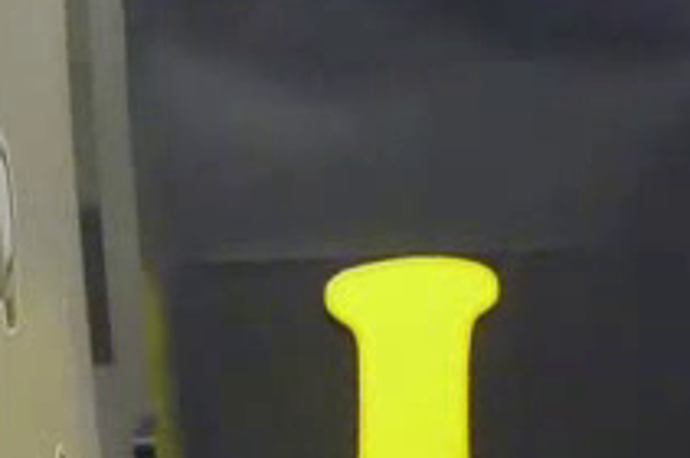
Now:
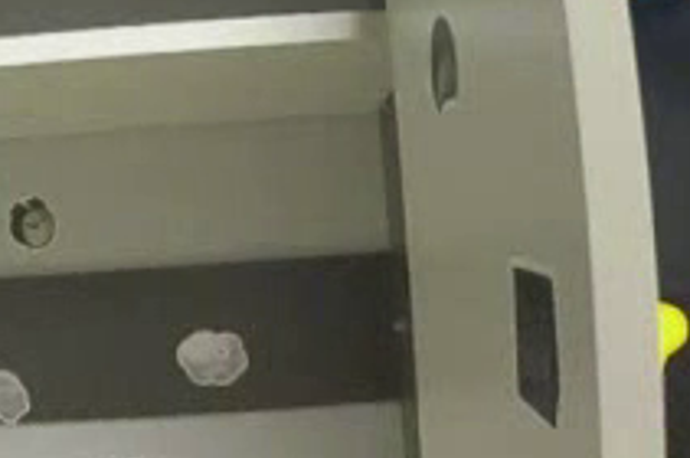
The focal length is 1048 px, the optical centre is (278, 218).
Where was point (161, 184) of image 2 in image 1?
out of view
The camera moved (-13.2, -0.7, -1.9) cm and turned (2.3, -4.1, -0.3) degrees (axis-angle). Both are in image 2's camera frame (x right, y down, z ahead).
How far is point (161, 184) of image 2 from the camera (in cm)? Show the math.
Same point in image 1: out of view, so can't triangulate
Estimated depth ≈ 78.7 cm
